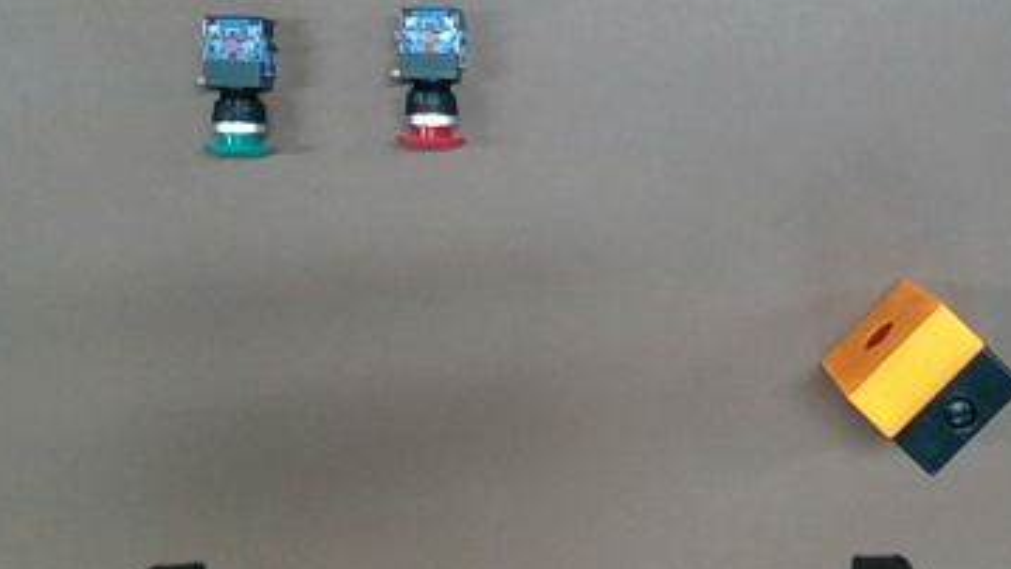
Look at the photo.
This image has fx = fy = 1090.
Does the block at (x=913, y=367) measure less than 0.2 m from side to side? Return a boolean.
True

